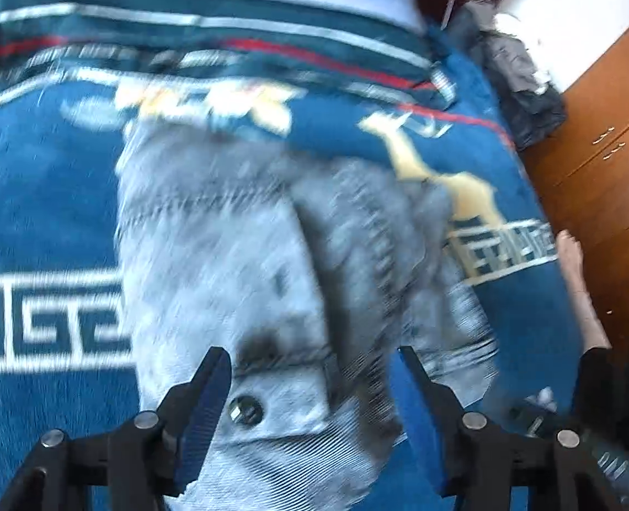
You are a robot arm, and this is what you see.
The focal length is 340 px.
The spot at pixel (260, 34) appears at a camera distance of 314 millimeters.
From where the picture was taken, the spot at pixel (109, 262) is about 195 millimeters away.
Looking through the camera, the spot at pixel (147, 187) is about 167 millimeters away.
